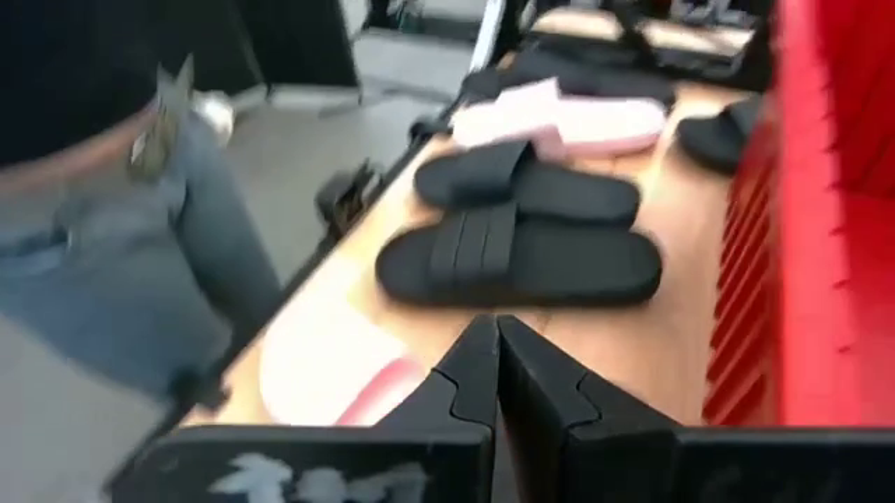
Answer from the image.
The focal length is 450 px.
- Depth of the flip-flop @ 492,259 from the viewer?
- It's roughly 0.373 m from the lens.
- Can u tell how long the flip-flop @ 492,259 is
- Roughly 0.250 m.
